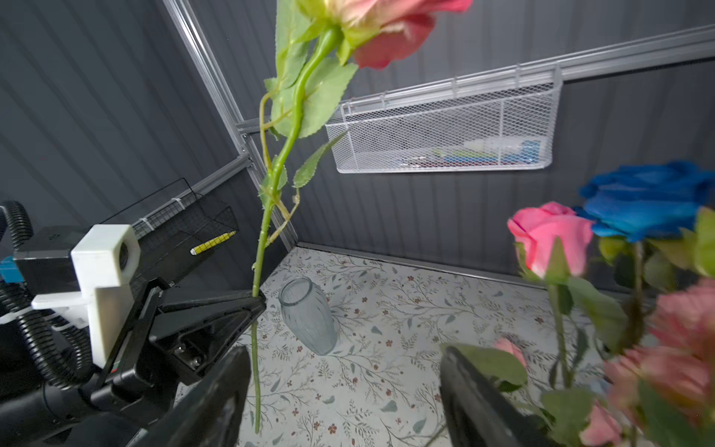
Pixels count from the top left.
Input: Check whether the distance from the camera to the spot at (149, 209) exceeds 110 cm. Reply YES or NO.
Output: NO
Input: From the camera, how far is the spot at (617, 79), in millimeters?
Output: 378 mm
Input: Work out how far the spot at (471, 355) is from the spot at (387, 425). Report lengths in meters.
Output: 0.382 m
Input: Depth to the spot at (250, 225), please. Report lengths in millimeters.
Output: 916 mm
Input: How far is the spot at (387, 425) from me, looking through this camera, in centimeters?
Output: 47.9 cm
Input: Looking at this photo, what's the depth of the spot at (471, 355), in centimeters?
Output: 20.6 cm
